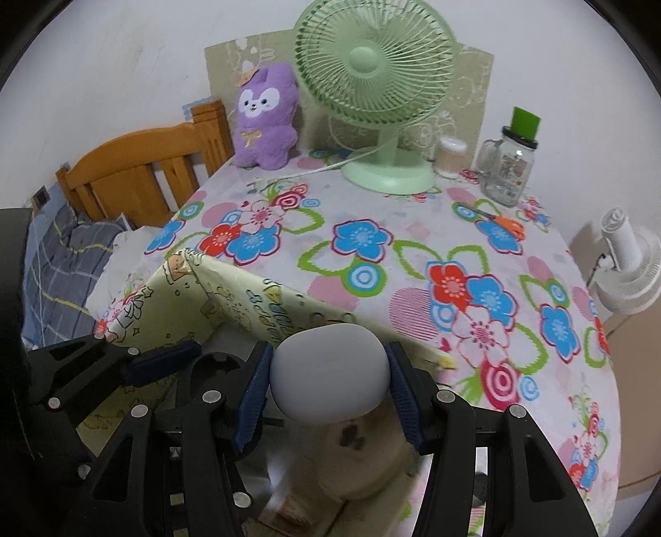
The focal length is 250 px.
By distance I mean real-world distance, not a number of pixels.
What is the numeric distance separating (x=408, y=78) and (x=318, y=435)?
35.6cm

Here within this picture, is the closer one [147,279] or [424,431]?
[424,431]

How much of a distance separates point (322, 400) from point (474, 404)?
164mm

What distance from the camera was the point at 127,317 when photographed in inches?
5.21

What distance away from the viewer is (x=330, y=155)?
0.481 m

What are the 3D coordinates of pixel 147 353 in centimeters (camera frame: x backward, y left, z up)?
(-11.6, 10.4, -4.1)

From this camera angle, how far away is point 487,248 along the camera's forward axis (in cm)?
30.1

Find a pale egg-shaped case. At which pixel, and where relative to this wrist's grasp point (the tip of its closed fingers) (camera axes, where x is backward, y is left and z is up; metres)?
(331,372), offset (0.028, 0.000, -0.001)

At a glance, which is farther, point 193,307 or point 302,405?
point 193,307

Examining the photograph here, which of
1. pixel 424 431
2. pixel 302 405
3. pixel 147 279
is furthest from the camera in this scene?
pixel 147 279

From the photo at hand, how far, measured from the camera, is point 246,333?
20.7 cm

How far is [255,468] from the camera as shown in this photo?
14.7cm

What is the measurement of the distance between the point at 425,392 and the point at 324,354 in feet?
0.151

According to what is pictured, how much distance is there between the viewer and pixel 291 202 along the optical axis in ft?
1.215

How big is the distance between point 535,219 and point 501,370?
13.63 inches

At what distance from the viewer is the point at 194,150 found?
0.497 m

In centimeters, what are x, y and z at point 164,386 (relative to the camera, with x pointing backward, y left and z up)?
(-17.4, 14.3, -9.0)

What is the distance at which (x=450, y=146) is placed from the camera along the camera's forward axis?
1.262ft
